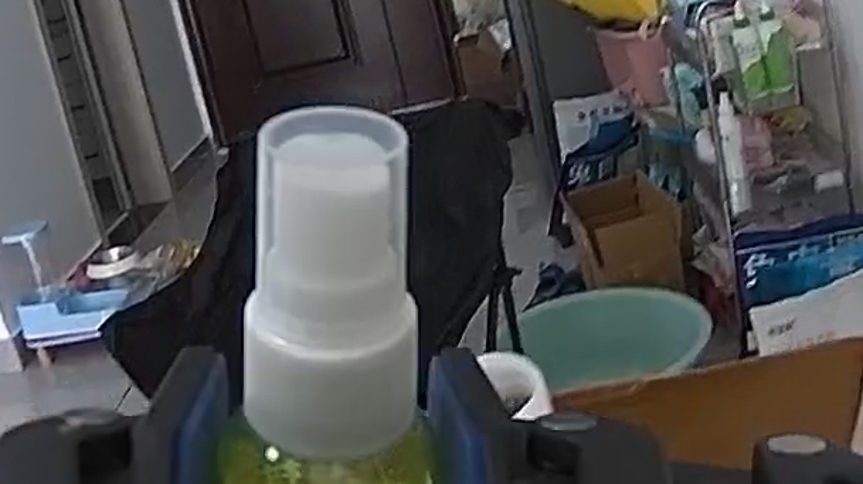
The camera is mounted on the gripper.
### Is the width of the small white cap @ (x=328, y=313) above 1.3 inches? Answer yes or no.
no

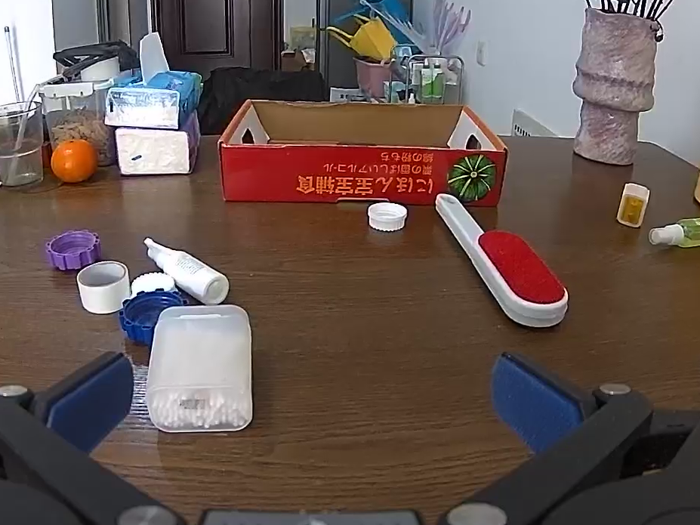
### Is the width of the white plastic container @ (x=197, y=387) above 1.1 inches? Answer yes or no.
yes

